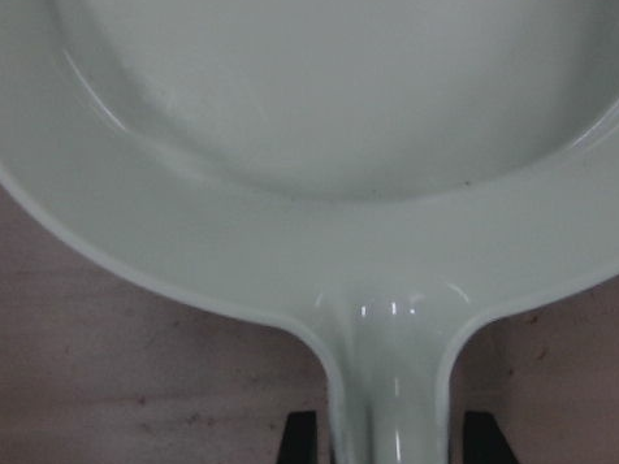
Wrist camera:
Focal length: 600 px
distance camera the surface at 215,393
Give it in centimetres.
22.1

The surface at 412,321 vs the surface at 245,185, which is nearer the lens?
surface at 412,321

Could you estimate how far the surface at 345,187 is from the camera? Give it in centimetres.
19.3

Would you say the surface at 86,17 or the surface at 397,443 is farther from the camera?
surface at 86,17

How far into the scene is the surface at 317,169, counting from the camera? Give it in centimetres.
19.3

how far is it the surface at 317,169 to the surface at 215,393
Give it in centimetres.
9.1

